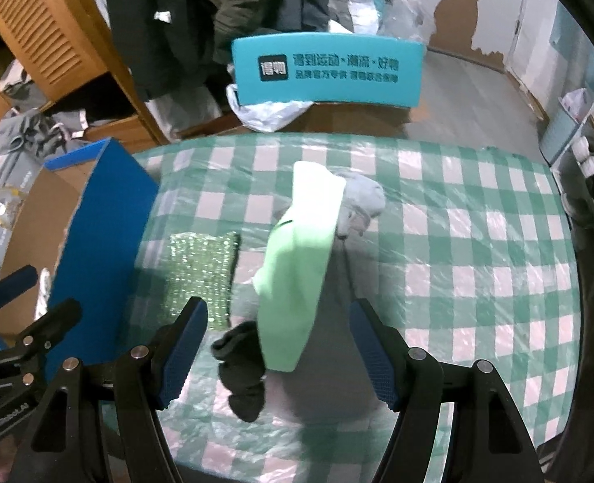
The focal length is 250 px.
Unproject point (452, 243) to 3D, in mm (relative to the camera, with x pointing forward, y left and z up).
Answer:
(253, -179, -3)

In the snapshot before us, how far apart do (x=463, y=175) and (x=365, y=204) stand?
16.0 centimetres

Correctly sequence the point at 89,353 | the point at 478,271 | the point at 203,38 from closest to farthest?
the point at 89,353, the point at 478,271, the point at 203,38

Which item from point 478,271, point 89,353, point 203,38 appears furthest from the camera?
point 203,38

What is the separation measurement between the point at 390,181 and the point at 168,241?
0.879 feet

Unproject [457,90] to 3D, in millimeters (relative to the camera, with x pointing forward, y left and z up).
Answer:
(870, -784, 704)

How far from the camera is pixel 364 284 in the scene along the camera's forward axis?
25.1 cm

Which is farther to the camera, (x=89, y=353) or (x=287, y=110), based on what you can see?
(x=287, y=110)

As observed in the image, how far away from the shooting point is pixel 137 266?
0.873 feet

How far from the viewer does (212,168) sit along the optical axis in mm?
303

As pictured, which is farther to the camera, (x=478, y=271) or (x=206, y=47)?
(x=206, y=47)

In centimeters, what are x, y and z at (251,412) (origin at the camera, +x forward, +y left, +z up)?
(18.4, 3.7, -15.1)

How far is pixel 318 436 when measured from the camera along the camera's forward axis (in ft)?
0.602

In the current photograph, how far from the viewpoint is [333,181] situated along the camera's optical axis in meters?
0.208

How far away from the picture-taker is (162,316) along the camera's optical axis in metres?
0.235

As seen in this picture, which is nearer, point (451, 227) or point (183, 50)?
point (451, 227)

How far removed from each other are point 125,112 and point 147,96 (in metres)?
0.568

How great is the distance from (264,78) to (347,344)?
0.432 metres

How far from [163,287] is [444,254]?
313 mm

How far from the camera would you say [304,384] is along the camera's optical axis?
194mm

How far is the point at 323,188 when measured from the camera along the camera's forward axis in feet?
0.680

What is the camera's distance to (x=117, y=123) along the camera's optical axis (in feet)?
2.193

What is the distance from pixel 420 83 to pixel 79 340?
62.5 cm
